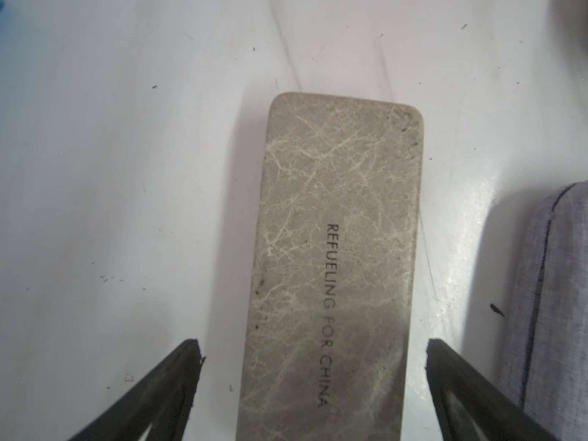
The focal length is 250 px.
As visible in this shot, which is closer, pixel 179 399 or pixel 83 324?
pixel 179 399

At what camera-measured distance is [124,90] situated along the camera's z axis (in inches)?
5.40

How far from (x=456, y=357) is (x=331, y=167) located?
0.073 metres

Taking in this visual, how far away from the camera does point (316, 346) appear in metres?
0.098

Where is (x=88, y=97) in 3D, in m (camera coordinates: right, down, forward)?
(-0.107, -0.061, 0.138)

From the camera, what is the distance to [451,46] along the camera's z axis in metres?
0.127

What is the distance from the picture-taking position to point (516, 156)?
12.5cm

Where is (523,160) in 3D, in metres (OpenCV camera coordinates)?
(0.126, -0.031, 0.124)

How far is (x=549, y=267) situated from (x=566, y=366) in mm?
38

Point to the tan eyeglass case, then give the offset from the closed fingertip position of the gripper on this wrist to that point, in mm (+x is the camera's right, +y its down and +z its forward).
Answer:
(334,247), offset (8, -38, 2)

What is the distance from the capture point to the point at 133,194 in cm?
13.6

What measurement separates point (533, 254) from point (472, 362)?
0.061m

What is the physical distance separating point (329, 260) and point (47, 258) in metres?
0.146

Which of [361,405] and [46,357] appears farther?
[46,357]

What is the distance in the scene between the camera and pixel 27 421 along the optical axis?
0.138m

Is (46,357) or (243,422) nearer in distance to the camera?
(243,422)

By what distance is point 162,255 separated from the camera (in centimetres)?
13.5

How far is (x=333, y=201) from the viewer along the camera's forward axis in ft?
0.322
